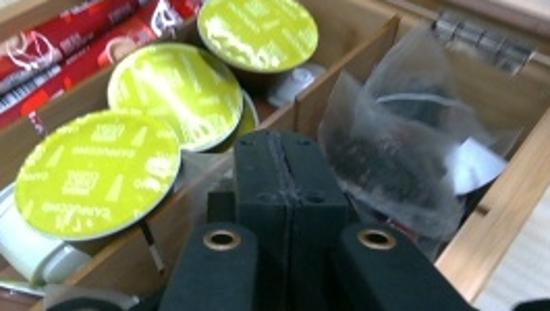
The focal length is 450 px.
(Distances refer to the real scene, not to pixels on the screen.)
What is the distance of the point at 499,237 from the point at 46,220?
0.127 meters

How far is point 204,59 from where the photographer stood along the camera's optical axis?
185 mm

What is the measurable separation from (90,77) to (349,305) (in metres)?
0.140

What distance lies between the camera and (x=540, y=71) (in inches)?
6.91

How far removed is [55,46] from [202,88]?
68 millimetres

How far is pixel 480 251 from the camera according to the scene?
127 millimetres

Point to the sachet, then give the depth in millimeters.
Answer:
(399, 142), 159 millimeters

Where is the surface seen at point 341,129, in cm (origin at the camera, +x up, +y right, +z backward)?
(0.9, 2.3, -16.0)

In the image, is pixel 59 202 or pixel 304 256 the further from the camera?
pixel 59 202

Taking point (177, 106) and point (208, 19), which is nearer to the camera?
point (177, 106)

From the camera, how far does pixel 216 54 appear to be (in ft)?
0.600

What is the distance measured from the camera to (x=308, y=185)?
87mm

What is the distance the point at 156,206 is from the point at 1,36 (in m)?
0.134

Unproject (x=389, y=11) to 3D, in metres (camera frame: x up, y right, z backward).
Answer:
(0.064, 0.050, -0.201)

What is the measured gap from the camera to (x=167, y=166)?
13.6 centimetres

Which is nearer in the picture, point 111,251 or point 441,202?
point 111,251

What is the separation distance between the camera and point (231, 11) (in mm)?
196

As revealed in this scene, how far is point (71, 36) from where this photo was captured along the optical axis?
186mm
